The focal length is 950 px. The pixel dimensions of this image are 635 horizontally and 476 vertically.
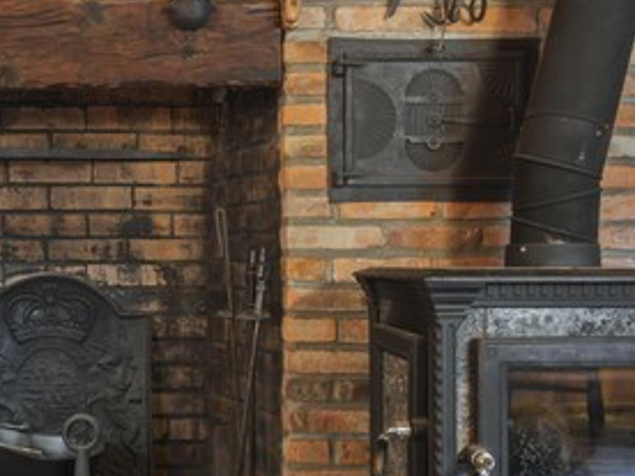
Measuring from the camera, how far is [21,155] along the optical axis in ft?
9.19

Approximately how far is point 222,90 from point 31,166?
648 mm

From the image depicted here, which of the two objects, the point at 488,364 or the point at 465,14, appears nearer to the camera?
the point at 488,364

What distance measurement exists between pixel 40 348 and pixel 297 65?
1197 mm

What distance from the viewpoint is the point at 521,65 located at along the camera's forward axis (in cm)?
252

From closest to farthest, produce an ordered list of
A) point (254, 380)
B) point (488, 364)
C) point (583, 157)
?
point (488, 364) → point (583, 157) → point (254, 380)

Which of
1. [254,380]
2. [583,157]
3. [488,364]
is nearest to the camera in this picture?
[488,364]

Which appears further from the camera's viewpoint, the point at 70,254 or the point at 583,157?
the point at 70,254

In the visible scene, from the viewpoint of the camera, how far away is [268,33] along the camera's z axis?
2430 millimetres

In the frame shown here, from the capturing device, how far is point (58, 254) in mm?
2903

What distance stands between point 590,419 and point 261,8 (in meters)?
1.26

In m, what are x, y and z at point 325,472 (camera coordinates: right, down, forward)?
(0.02, 0.60, 2.44)

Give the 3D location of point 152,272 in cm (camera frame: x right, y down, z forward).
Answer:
(-52, 11, 294)

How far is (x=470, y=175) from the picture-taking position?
2498 millimetres

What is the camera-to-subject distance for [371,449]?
89.2 inches

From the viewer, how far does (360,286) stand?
7.92 feet

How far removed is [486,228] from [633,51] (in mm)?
591

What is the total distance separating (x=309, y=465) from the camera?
95.8 inches

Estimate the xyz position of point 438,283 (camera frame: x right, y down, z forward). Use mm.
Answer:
(213, 83, 1759)

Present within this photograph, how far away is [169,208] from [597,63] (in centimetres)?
132

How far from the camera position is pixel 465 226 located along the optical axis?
2502mm

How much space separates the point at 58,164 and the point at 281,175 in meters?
0.84
